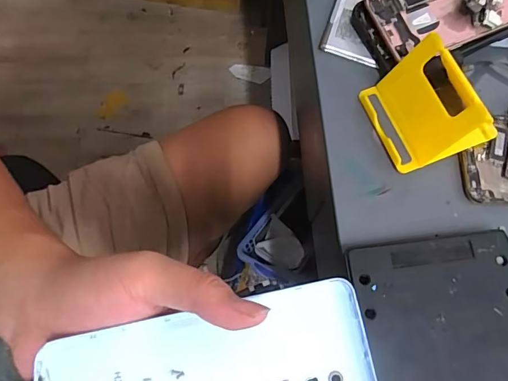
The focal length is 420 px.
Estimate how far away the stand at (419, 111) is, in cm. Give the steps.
Opposite edges: (420, 42), (486, 143)
Actual size: about 8.2 cm
Apparent size = sqrt((486 - 420)^2 + (143 - 42)^2) = 121 px
Distance from the camera = focal length * actual size / apparent size = 420 * 8.2 / 121 = 28.5 cm
